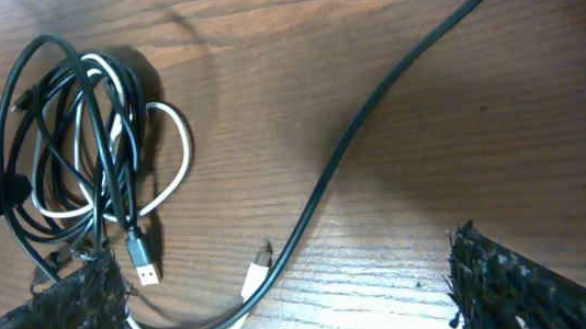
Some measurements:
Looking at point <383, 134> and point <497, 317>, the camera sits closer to point <497, 317>.
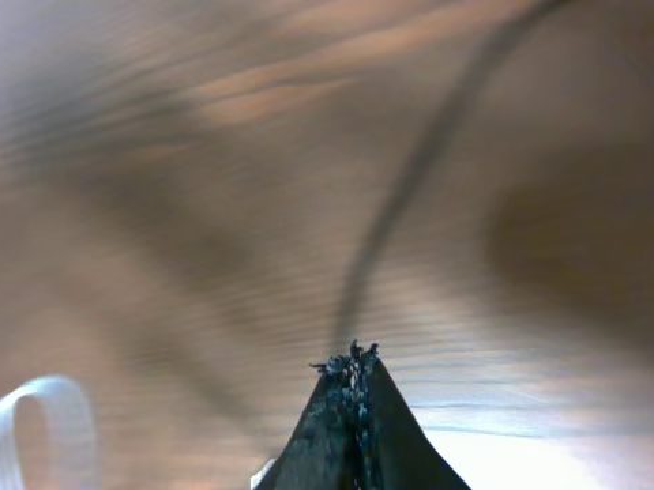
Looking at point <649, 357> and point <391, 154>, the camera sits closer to point <649, 357>.
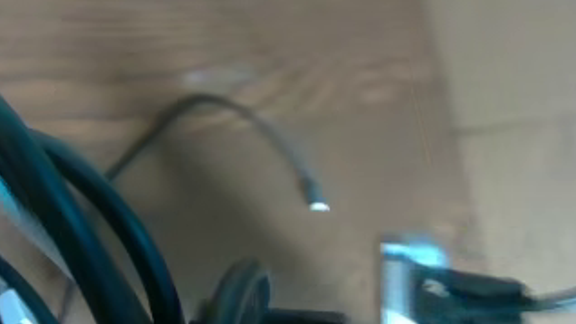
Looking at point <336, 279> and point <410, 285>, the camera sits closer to point <410, 285>.
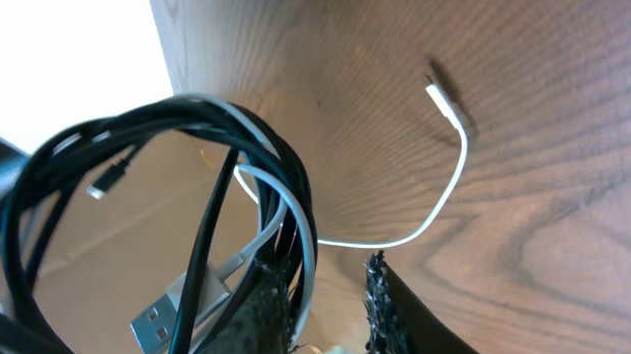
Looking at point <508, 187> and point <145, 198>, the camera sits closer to point <508, 187>.
